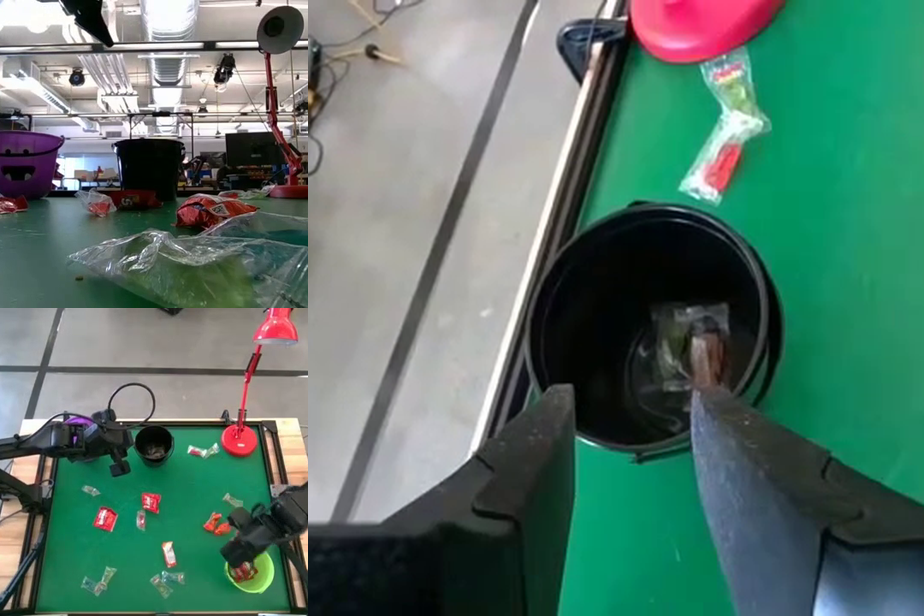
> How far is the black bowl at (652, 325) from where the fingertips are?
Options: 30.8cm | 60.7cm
30.8cm
